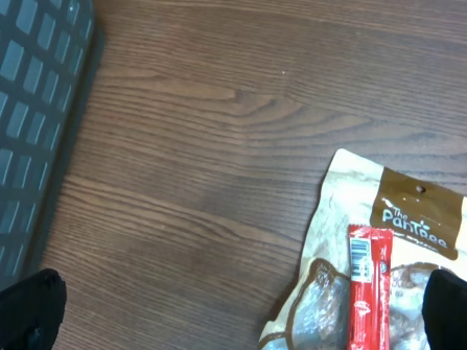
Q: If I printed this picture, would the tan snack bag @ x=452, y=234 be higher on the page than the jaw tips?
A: Yes.
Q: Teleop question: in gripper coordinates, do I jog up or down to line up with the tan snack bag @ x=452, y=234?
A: Move the gripper down.
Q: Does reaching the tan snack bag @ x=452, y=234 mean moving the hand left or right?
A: Hmm, right.
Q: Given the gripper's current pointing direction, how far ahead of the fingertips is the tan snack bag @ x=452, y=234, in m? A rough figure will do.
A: About 0.15 metres, forward only.
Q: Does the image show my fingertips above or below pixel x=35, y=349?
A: In the image, the fingertips are above pixel x=35, y=349.
